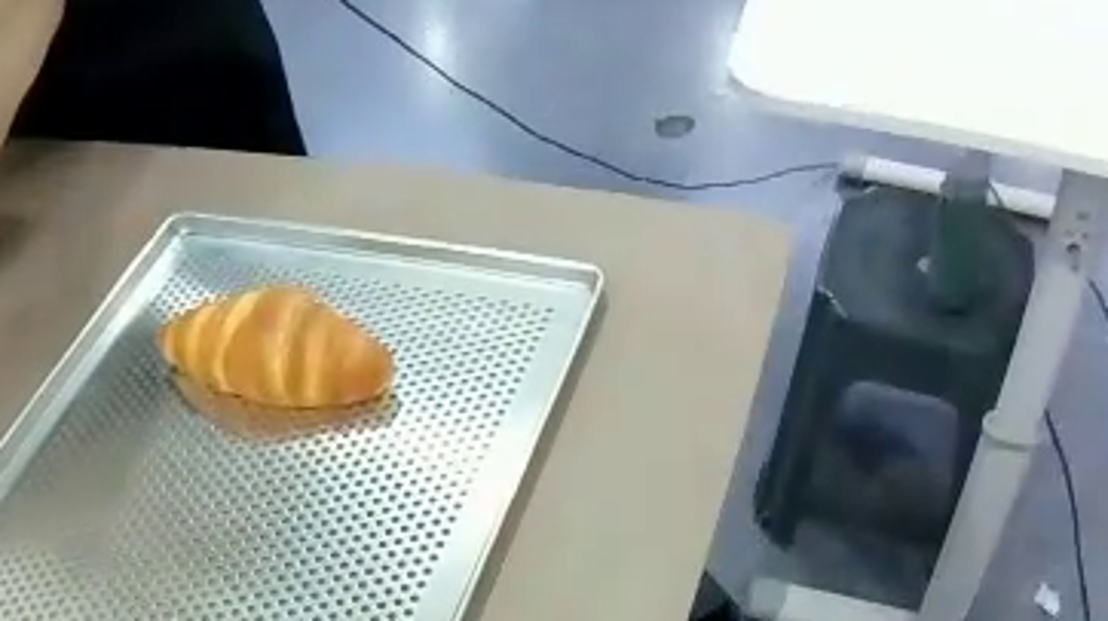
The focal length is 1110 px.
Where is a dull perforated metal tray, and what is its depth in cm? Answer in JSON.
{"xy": [194, 601], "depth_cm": 54.8}
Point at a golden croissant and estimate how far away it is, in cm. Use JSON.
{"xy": [267, 344], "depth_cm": 59.2}
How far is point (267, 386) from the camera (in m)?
0.599
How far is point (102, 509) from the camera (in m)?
0.597
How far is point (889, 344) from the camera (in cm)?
118.9
